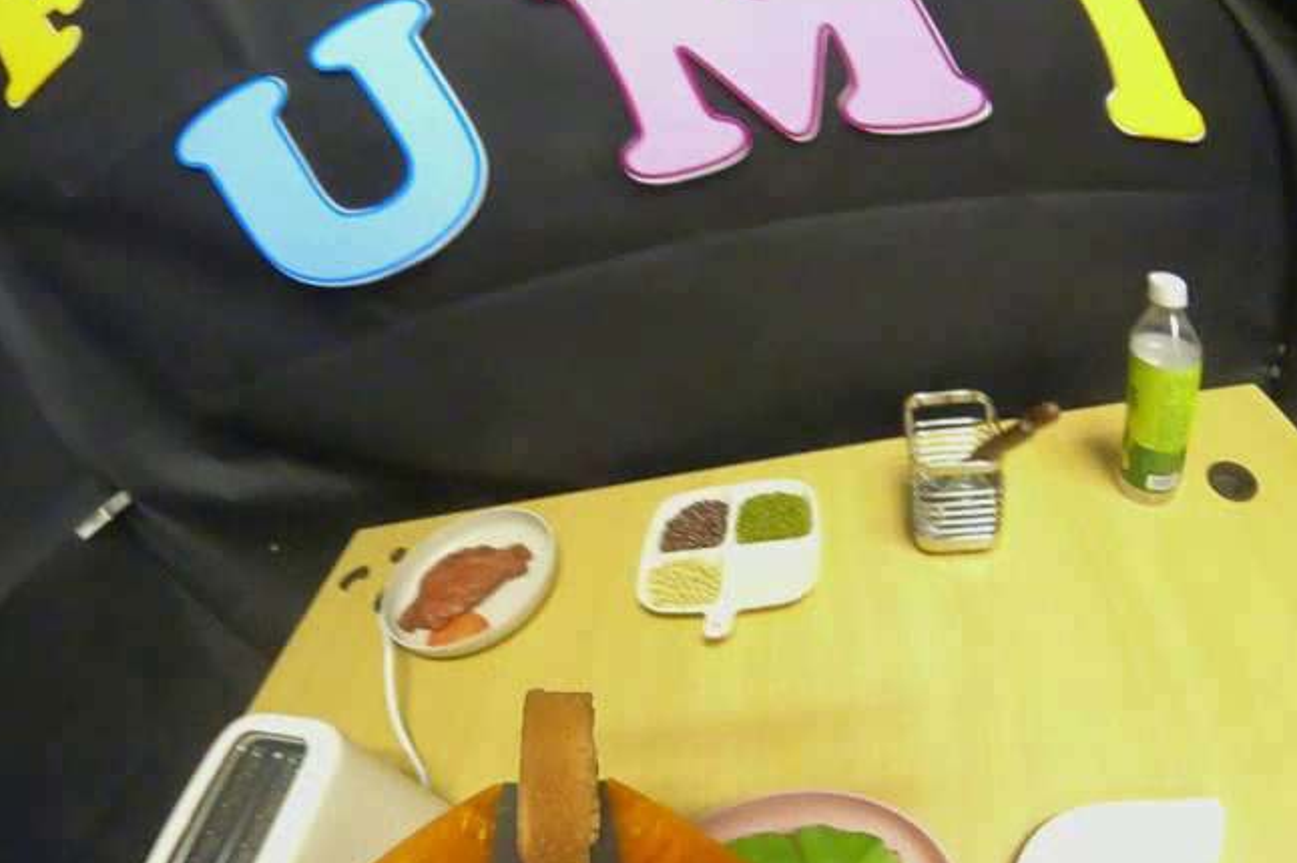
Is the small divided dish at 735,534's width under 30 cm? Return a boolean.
True

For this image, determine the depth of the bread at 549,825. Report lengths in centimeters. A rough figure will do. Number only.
12

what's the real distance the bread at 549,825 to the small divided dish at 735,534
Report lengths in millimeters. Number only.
483

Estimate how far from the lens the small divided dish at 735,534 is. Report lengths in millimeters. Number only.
569

